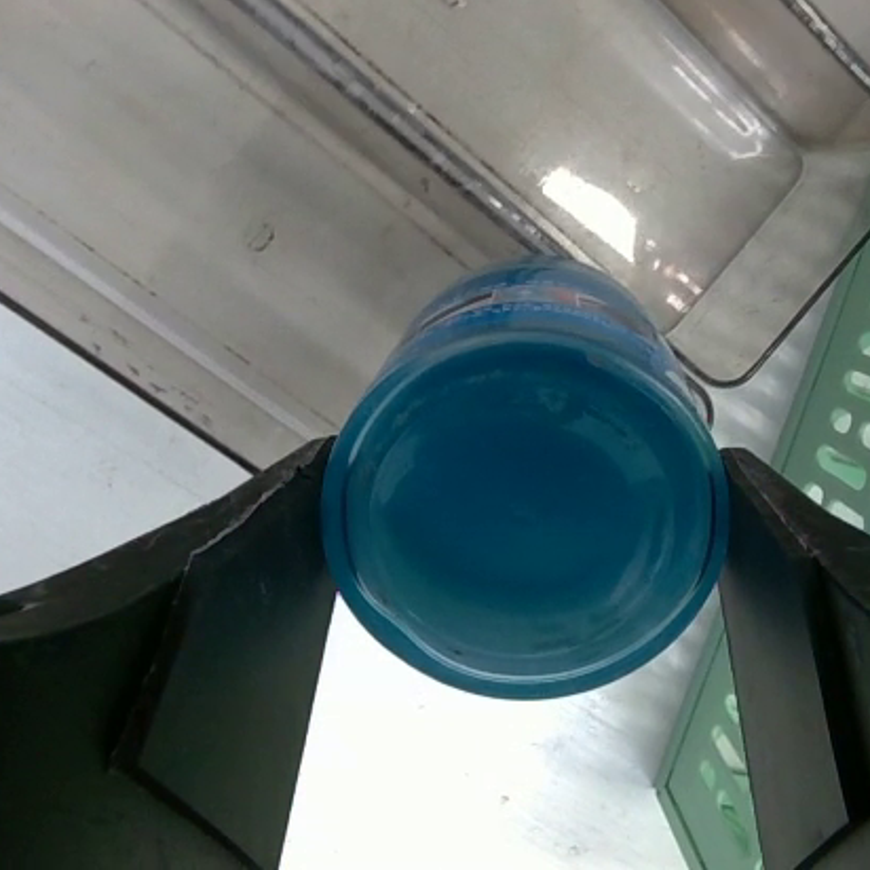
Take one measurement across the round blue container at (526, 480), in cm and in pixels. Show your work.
True size ≈ 6.3 cm
Edge pixels: (377, 381), (702, 601)
Apparent size = sqrt((702 - 377)^2 + (601 - 381)^2) = 392 px
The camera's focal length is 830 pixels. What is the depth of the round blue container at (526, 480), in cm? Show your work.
Distance = focal length * true size / apparent size = 830 * 6.3 / 392 = 13.3 cm
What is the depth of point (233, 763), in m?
0.096
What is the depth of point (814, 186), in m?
0.255
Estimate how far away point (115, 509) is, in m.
0.238
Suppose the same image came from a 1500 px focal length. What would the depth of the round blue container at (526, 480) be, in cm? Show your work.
Distance = focal length * true size / apparent size = 1500 * 6.3 / 392 = 24.1 cm
